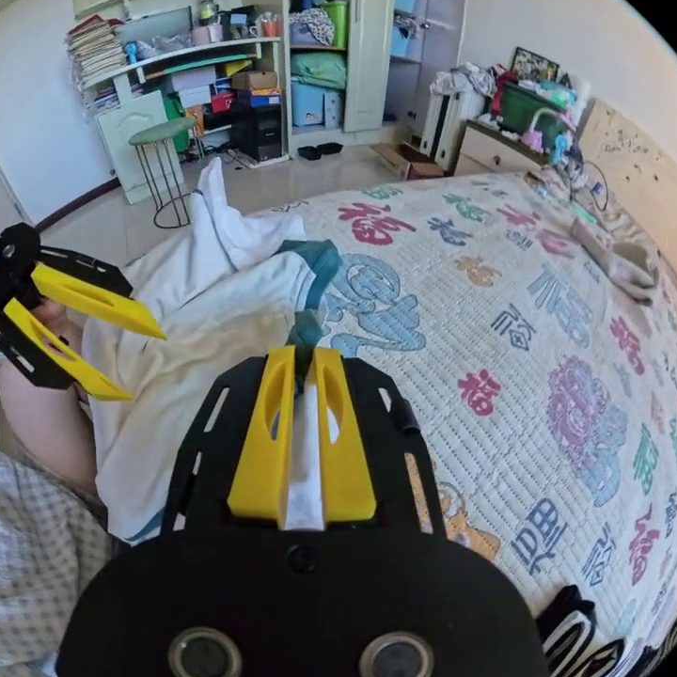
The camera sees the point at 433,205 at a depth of 541 millimeters.
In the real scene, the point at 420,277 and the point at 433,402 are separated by 192 millimeters, point to point.
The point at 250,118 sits 1509 millimeters from the camera.
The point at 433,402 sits 273 millimeters from the camera.
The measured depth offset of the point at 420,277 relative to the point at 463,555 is 337 millimeters.
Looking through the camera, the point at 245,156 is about 1800 millimeters away.
